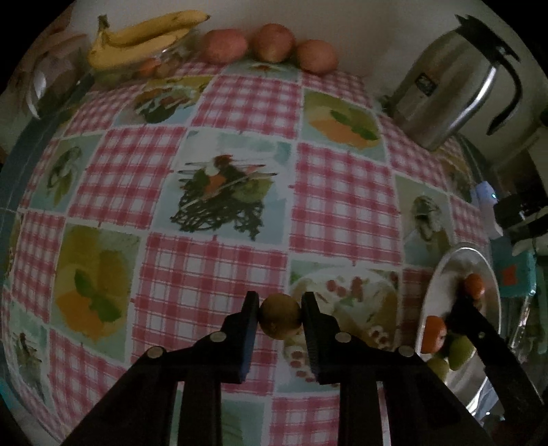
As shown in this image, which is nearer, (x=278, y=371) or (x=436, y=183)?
(x=278, y=371)

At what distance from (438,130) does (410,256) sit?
22.8 centimetres

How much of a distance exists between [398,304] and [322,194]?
5.41 inches

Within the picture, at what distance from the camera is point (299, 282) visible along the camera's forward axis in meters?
0.173

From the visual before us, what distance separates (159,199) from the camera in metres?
0.173

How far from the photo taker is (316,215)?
19.3 centimetres

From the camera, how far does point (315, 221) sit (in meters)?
0.191

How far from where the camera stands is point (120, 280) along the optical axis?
5.74 inches

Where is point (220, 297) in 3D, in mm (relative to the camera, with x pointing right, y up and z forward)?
(-45, -45, 160)

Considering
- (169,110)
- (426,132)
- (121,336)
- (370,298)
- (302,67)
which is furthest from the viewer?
(302,67)

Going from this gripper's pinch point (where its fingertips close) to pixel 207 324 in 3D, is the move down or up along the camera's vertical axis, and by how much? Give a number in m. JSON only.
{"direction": "down", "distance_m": 0.031}

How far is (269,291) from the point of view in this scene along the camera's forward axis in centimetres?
16.7

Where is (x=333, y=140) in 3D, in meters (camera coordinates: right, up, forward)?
(0.067, 0.121, 0.225)

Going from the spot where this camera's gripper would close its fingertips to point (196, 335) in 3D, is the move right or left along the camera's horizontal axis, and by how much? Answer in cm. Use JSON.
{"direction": "left", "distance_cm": 6.5}

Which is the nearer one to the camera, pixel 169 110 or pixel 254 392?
pixel 254 392

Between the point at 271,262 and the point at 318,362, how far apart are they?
0.115 metres

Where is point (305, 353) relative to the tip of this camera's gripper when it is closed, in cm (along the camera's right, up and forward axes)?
(2.3, -5.9, 2.7)

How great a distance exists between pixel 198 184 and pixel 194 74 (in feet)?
0.717

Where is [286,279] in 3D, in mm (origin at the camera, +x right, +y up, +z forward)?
(7, -32, 172)

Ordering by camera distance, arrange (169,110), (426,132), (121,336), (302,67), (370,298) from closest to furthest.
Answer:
(121,336), (370,298), (169,110), (426,132), (302,67)

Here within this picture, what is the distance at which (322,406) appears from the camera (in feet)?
0.471

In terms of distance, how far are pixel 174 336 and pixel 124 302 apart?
0.180 feet

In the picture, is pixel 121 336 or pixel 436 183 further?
pixel 436 183

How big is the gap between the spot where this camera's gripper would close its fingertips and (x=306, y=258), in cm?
5.9

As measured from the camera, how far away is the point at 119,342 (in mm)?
130

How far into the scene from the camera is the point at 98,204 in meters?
0.158

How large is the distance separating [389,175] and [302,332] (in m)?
0.208
